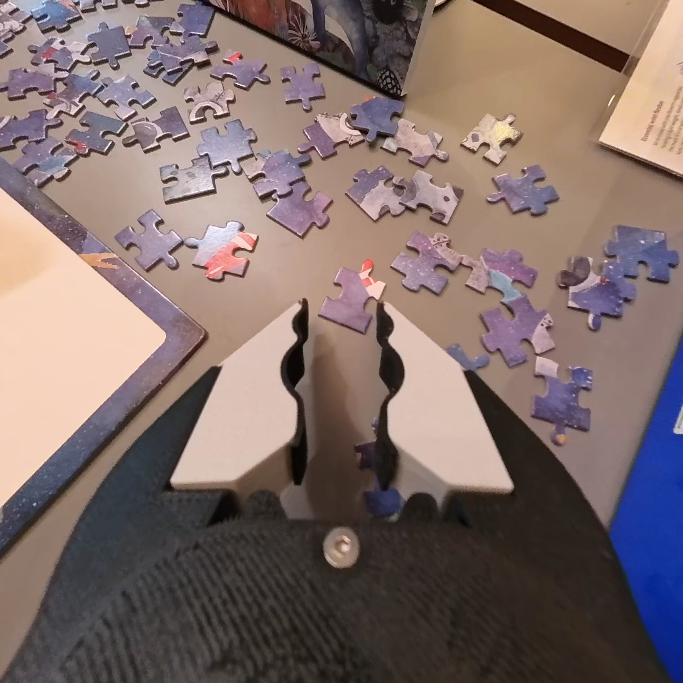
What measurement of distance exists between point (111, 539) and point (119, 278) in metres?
0.16

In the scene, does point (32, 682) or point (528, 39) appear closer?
point (32, 682)

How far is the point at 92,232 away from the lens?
0.18 meters

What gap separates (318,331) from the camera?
165mm

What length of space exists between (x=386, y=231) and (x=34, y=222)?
20.9 centimetres

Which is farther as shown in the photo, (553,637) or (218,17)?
(218,17)

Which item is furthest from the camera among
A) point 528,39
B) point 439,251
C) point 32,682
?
point 528,39

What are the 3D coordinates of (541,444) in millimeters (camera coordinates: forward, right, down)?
(71, 46, 23)

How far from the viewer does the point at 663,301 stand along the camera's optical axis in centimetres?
16.5

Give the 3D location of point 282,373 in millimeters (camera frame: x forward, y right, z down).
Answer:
(91, -17, 9)

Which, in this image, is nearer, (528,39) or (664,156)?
(664,156)

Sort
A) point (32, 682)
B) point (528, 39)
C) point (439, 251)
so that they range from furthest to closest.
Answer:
point (528, 39)
point (439, 251)
point (32, 682)

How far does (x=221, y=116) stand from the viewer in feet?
0.67

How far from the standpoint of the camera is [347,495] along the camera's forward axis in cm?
14.5

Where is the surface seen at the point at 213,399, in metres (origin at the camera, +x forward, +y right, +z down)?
(0.083, -0.034, 0.015)

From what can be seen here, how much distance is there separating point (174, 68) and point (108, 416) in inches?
9.24

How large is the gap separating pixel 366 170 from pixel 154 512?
19.8 cm

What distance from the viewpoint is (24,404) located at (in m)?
0.16

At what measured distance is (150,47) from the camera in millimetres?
222

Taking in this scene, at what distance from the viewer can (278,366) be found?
94 mm

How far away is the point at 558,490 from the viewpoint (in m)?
0.06

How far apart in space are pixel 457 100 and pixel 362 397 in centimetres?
20.8

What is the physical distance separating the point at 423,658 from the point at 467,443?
1.57 inches
